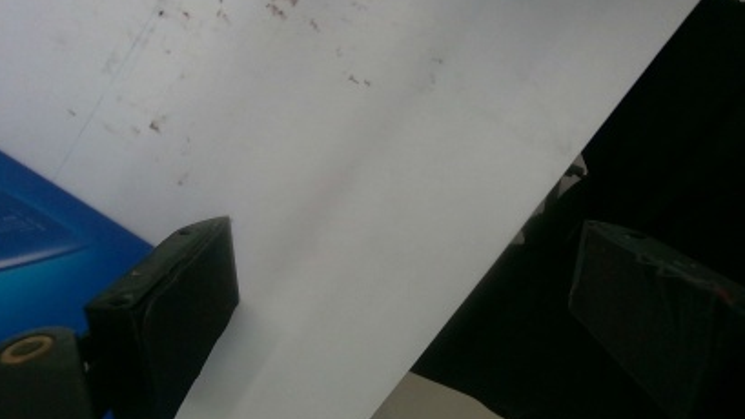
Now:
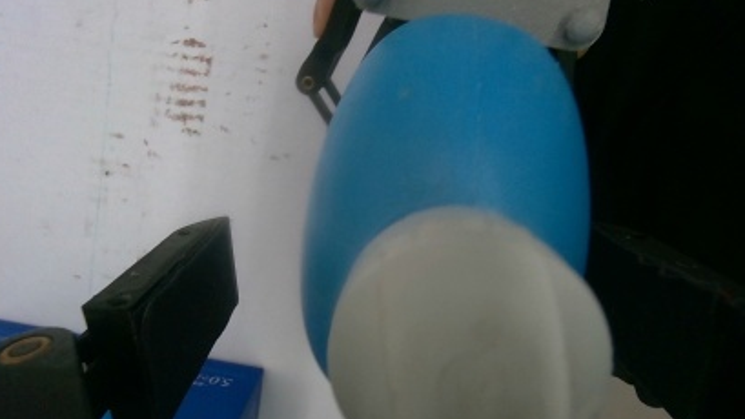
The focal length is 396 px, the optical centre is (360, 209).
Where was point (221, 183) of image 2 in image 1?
[283, 80]
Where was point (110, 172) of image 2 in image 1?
[165, 13]
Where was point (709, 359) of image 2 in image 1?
on the gripper
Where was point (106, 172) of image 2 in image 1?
[161, 11]
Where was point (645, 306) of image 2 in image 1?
on the gripper
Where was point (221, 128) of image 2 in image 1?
[311, 22]
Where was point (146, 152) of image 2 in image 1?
[217, 10]
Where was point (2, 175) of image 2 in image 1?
out of view
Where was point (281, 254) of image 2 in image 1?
[313, 184]
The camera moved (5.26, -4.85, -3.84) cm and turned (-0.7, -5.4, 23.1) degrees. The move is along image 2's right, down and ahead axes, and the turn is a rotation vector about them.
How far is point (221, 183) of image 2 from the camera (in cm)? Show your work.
Same point in image 1: (283, 80)
Lens distortion: small
Without the rotation = (283, 80) rotated by (0.7, 5.4, -23.1) degrees = (276, 110)
Disparity in y = 110 - 183 = -73 px
Pixels from centre = 110 - 209 = -99 px
Depth = (focal length * move down - pixels from centre * move ahead) / disparity = (396 * (-4.85) - (-99) * (-3.84)) / (-73) = (-1920.6 - 380.16) / (-73) = -2300.76 / (-73) = 31.5 cm
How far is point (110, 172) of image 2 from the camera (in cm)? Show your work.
Same point in image 1: (165, 13)
Lens distortion: small
Without the rotation = (165, 13) rotated by (0.7, 5.4, -23.1) degrees = (149, 98)
Disparity in y = 98 - 172 = -74 px
Pixels from centre = 98 - 209 = -111 px
Depth = (focal length * move down - pixels from centre * move ahead) / disparity = (396 * (-4.85) - (-111) * (-3.84)) / (-74) = (-1920.6 - 426.24) / (-74) = -2346.84 / (-74) = 31.7 cm
